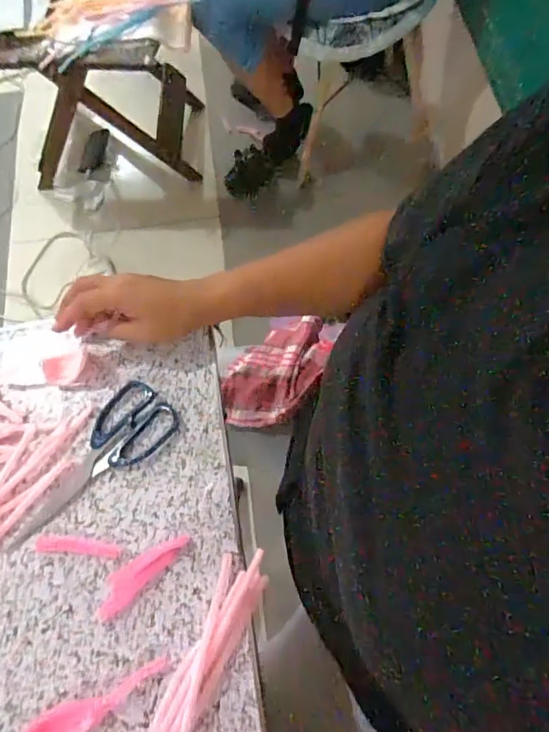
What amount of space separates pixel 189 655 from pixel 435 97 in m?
1.441

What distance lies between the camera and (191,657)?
39.9cm

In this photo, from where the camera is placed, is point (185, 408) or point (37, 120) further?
point (37, 120)

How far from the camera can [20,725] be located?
0.390 meters

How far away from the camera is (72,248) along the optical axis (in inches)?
53.93

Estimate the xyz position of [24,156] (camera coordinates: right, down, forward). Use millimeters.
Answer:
(-710, -599, 1387)

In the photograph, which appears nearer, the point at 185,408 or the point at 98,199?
the point at 185,408

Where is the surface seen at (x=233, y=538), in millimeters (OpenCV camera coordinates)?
(-36, 154, 431)

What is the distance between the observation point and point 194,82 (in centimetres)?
151.4

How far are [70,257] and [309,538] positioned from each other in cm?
117.4

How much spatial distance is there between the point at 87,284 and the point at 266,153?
1.062m

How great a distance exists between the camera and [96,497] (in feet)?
1.483

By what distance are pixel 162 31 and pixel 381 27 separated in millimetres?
446

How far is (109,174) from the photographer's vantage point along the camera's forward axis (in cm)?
140.8

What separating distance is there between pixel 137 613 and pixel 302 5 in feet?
3.721

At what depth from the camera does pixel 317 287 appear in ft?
1.564

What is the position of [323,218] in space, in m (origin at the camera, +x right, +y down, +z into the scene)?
(0.157, -0.466, 1.498)

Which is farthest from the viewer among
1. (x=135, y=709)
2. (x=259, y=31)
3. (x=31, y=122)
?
(x=31, y=122)

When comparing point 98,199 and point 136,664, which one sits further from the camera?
point 98,199

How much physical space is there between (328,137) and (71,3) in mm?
691

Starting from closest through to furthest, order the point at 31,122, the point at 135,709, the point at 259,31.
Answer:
1. the point at 135,709
2. the point at 259,31
3. the point at 31,122

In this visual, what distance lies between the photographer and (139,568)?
425mm

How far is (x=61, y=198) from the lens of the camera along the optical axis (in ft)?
4.662
